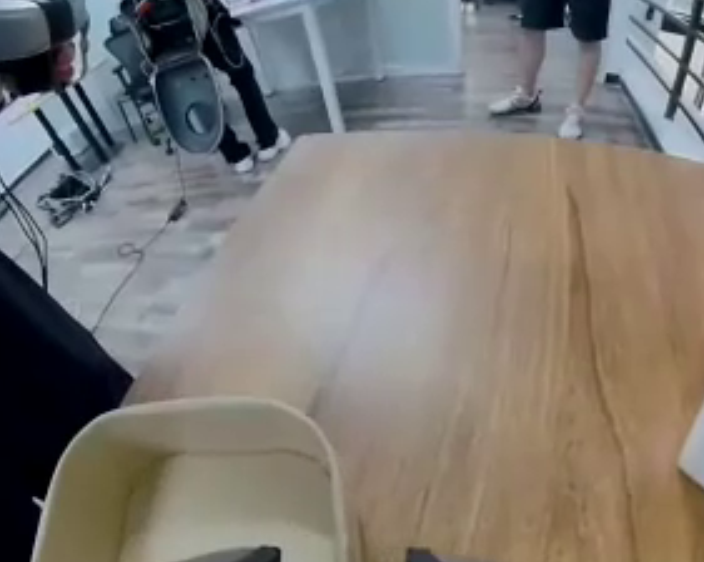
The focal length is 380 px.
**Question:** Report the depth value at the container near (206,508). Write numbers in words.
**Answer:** fourteen centimetres

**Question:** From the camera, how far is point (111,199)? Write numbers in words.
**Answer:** two hundred thirty-nine centimetres

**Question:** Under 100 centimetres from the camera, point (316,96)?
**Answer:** no

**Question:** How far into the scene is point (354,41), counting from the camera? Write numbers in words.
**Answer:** two hundred fifty-seven centimetres

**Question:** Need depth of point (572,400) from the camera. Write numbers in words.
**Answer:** sixteen centimetres

